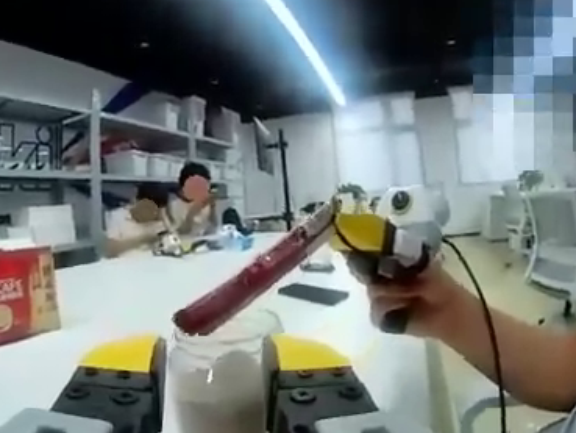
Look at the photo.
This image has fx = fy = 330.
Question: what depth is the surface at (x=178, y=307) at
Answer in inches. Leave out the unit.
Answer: 26.9

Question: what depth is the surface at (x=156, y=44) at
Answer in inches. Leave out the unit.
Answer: 109.7

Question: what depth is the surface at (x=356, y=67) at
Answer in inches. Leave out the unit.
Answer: 161.6

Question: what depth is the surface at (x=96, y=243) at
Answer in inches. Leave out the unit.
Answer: 89.0

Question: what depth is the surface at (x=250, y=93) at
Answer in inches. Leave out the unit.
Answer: 182.8

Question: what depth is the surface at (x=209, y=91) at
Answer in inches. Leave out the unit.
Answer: 171.1

